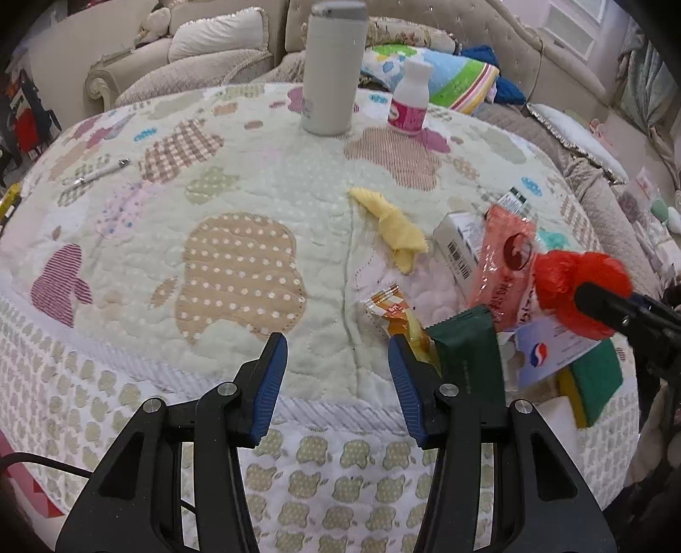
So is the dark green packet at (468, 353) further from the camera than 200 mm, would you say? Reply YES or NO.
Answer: NO
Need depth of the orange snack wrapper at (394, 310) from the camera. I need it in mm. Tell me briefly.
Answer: Depth: 162 mm.
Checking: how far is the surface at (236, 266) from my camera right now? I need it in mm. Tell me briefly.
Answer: Estimated at 185 mm.
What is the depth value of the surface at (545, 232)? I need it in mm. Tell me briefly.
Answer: Looks like 205 mm.
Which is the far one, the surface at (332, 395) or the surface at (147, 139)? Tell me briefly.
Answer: The surface at (147, 139) is the farther one.
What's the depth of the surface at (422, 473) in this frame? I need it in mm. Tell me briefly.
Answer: Maybe 124 mm.
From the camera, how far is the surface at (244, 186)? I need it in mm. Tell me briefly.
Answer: Maybe 228 mm.
